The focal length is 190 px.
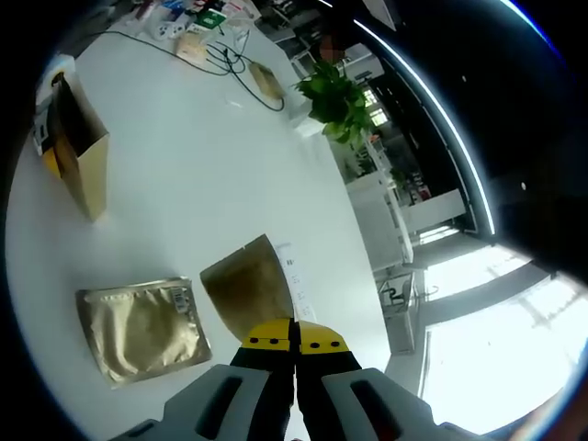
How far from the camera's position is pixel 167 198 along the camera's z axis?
255mm

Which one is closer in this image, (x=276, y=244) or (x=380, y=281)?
(x=276, y=244)

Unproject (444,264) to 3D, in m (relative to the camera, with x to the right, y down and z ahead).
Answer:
(2.784, 0.749, 3.056)

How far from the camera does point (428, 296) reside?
6.928 feet

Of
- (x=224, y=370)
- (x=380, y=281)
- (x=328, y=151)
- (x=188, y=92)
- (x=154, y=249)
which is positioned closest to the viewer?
(x=224, y=370)

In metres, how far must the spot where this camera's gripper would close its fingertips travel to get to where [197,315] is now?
0.184

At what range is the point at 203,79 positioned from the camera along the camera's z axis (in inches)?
14.77

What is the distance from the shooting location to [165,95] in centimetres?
27.3

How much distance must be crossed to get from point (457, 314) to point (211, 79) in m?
2.539

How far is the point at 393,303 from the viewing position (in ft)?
6.410

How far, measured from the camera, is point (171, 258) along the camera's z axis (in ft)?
0.774

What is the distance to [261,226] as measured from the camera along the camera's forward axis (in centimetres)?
41.3

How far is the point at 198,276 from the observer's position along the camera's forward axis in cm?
26.5

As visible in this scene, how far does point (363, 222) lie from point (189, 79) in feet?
3.305

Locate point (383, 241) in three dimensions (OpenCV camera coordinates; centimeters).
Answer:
(43.5, 8.1, 98.6)

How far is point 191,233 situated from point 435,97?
429.2cm

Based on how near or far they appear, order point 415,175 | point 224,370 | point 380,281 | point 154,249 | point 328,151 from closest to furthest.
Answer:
point 224,370, point 154,249, point 328,151, point 380,281, point 415,175

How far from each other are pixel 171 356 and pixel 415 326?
2.074m

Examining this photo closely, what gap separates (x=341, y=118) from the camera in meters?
0.600

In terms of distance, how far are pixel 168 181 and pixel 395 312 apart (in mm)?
1614

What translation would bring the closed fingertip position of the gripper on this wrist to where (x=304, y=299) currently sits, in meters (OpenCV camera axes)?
(-0.006, 0.122, 0.320)

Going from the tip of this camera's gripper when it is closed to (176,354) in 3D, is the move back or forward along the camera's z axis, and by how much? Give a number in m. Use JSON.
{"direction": "forward", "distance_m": 0.040}

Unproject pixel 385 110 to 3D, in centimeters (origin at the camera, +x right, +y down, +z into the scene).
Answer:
(224.4, -312.7, 427.9)

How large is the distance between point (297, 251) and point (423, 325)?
1.909 m

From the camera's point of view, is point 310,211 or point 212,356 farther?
point 310,211

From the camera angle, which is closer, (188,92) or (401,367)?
(188,92)

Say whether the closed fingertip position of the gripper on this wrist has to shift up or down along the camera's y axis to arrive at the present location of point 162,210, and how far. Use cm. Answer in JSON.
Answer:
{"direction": "up", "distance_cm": 7.9}
